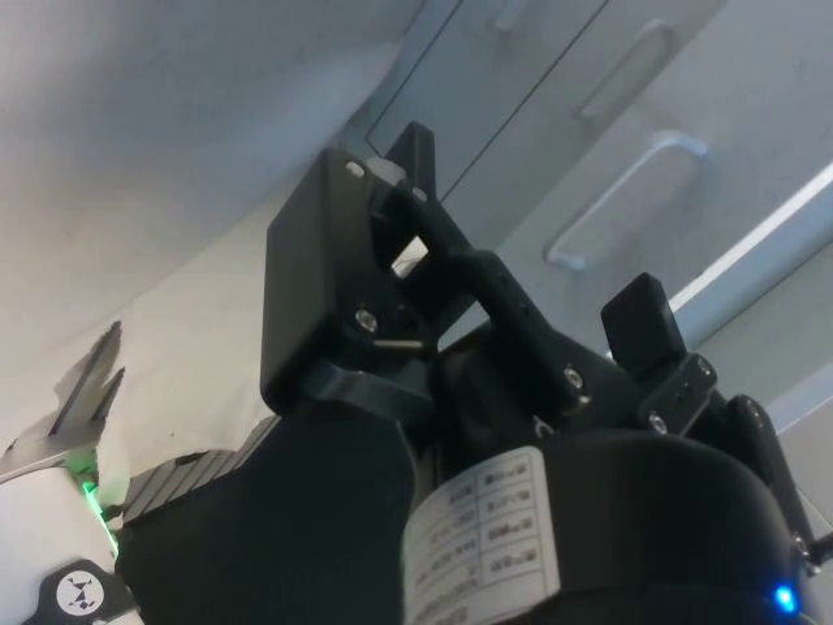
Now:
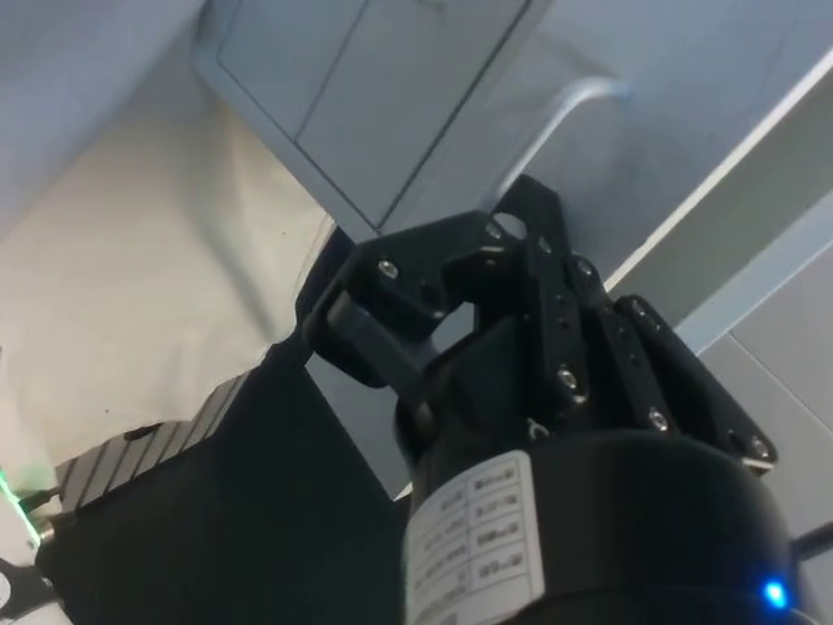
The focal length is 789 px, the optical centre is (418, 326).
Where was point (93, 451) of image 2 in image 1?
[147, 472]
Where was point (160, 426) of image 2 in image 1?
[206, 454]
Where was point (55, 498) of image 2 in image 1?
[121, 513]
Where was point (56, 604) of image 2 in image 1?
[135, 611]
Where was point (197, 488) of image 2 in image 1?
[224, 517]
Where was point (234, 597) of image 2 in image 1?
[256, 624]
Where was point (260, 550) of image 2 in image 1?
[282, 581]
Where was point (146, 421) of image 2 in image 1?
[199, 447]
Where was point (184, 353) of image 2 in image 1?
[249, 386]
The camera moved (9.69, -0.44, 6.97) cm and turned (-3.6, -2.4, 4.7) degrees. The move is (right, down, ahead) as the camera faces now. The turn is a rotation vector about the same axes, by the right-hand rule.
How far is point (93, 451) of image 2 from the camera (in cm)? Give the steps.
Same point in image 1: (147, 472)
Lens distortion: small
Without the rotation = (147, 472) rotated by (3.6, 2.4, -4.7) degrees = (196, 440)
Shift in x = 196 - 93 = 103 px
Pixels from centre = 196 - 418 = -222 px
Depth = (focal length * move right - pixels from centre * move ahead) / shift = (789 * 9.69 - (-222) * 6.97) / 103 = (7645.41 - (-1547.34)) / 103 = 9192.75 / 103 = 89.2 cm
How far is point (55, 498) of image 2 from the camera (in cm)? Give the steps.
Same point in image 1: (121, 513)
Lens distortion: small
Without the rotation = (121, 513) rotated by (3.6, 2.4, -4.7) degrees = (176, 481)
Shift in x = 176 - 55 = 121 px
Pixels from centre = 176 - 418 = -242 px
Depth = (focal length * move right - pixels from centre * move ahead) / shift = (789 * 9.69 - (-242) * 6.97) / 121 = (7645.41 - (-1686.74)) / 121 = 9332.15 / 121 = 77.1 cm
